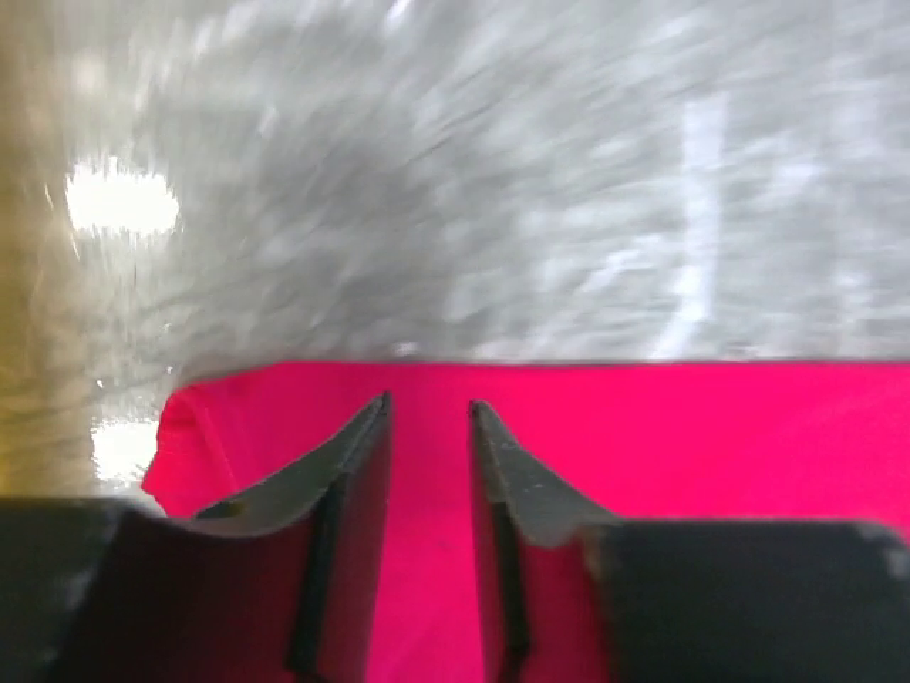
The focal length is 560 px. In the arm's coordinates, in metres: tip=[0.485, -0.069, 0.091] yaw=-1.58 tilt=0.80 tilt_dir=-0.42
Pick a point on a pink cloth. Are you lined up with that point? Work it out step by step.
Pink cloth: at (788, 440)
Spot straight below the gripper: (370, 364)
Offset right in the picture ≈ 0.235 m
Offset up in the picture ≈ -0.058 m
Picture right, in the arm's axes = (cos(yaw), sin(yaw)) = (cos(-1.58), sin(-1.58)) = (-0.009, -1.000)
Picture up, in the arm's axes = (-sin(yaw), cos(yaw)) = (1.000, -0.009)
Move = offset right × picture right + offset up × picture up = 0.235 × (-0.009, -1.000) + (-0.058) × (1.000, -0.009) = (-0.060, -0.234) m
New position = tip + move = (0.485, -0.069) + (-0.060, -0.234) = (0.425, -0.303) m
Length of the move = √((-0.060)² + (-0.234)²) = 0.242 m
Lined up (within 0.02 m)? 0.242 ≥ 0.02, so no
